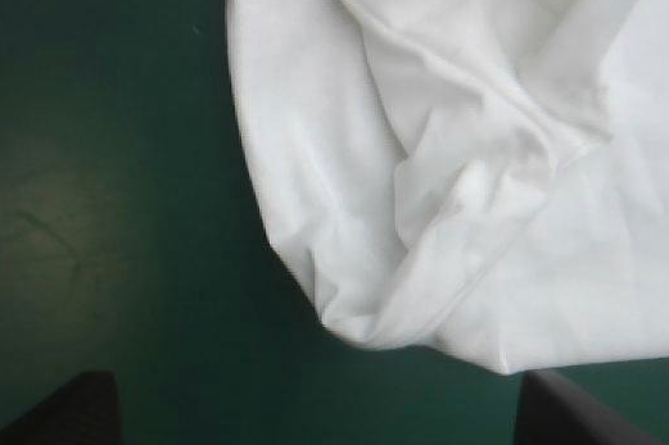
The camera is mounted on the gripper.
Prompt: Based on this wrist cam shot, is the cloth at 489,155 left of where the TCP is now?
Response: No.

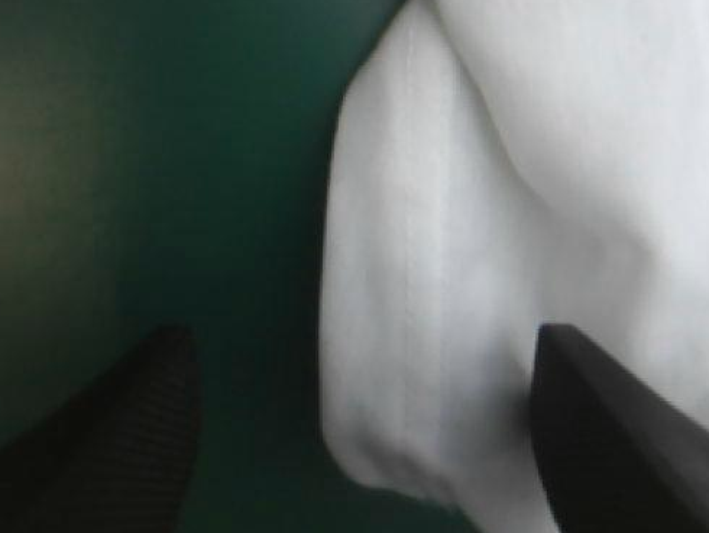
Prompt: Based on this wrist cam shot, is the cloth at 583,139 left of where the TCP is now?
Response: No.

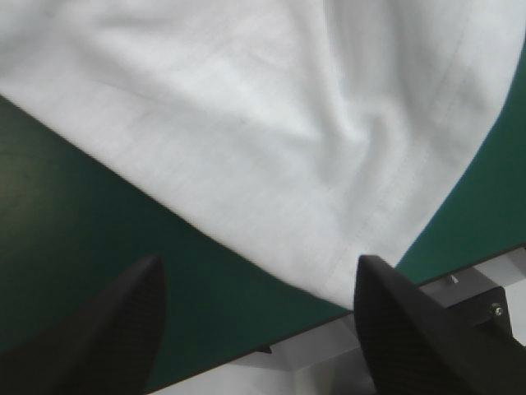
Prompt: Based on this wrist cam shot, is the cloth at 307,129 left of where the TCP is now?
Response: No.

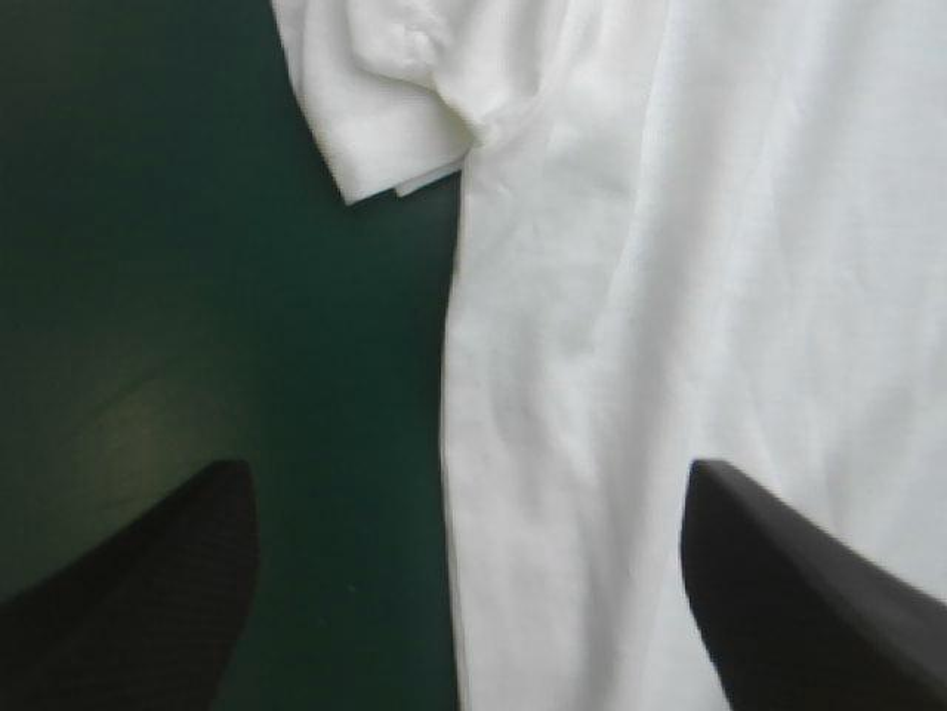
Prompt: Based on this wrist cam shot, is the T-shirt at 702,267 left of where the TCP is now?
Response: No.

